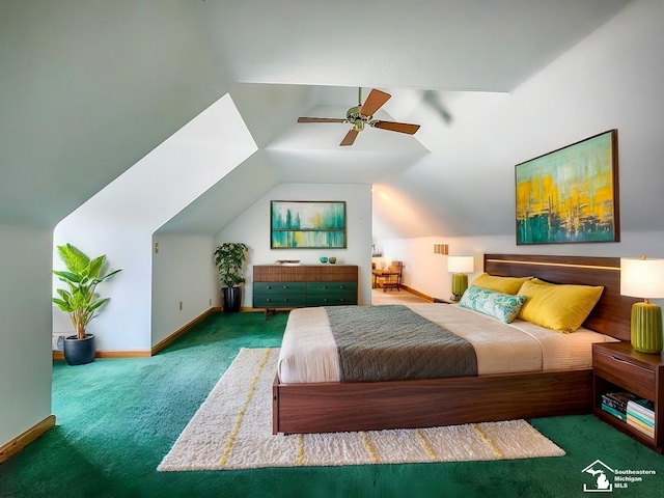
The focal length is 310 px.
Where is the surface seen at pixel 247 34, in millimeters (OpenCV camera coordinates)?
(-482, -1221, 1740)

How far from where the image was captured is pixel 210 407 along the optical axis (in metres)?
2.37

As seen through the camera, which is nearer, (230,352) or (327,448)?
(327,448)

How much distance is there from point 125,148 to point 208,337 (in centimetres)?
284

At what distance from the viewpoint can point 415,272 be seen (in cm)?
748

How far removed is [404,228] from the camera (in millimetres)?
7484

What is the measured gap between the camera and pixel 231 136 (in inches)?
133

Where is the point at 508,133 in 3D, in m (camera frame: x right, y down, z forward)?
(1.65, -1.08, 2.84)

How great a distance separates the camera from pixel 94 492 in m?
1.56

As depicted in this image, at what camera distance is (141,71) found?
164 cm

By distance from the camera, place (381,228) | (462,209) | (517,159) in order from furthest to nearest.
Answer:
1. (381,228)
2. (462,209)
3. (517,159)

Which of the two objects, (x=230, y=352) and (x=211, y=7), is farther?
(x=230, y=352)

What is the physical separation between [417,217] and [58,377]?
5742 mm

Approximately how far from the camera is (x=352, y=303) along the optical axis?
17.6 ft

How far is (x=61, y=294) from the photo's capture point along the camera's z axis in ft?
10.4

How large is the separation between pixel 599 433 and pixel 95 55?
3.58m

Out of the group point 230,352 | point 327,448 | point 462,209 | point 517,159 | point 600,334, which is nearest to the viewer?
point 327,448

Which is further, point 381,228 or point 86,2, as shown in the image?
point 381,228

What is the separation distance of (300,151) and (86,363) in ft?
11.3

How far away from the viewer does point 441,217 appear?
5.25m

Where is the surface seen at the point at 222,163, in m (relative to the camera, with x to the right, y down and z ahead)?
(-1.30, -1.02, 3.63)

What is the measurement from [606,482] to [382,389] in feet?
4.03

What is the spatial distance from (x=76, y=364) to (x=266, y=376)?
2.12m
